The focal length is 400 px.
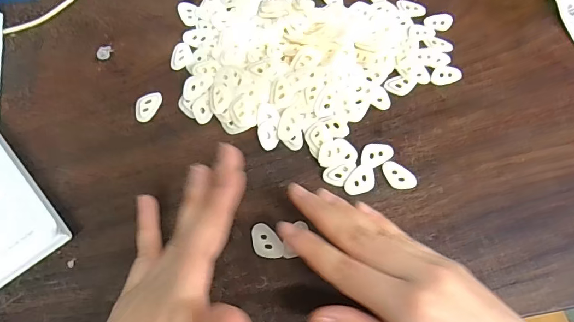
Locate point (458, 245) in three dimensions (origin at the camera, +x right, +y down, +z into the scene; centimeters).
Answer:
(11.8, 5.8, 27.2)

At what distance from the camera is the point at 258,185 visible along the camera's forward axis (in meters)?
0.281

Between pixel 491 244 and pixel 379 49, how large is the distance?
169 mm

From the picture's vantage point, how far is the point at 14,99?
300 mm

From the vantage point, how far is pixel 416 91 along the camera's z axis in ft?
1.051

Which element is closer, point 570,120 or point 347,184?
point 347,184

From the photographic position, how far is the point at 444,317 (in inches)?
7.71

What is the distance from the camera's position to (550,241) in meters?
0.277

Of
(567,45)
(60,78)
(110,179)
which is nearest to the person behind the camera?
(110,179)

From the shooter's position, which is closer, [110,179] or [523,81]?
[110,179]

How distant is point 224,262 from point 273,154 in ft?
0.276

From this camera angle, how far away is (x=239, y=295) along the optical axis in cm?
25.3

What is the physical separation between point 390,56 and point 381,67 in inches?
0.51

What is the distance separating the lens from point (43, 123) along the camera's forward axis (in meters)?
0.292

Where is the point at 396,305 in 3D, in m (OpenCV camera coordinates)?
(0.055, 0.074, 0.202)

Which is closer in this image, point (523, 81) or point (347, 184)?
point (347, 184)

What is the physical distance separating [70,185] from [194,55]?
0.134 m

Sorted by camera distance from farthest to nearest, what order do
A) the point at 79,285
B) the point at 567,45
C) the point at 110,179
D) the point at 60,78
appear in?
the point at 567,45 → the point at 60,78 → the point at 110,179 → the point at 79,285

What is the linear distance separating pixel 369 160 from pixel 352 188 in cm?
2.5

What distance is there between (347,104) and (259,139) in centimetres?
7.4

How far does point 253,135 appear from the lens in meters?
0.295

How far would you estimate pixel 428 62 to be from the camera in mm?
328

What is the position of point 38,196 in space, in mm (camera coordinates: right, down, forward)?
(-155, 22, 249)
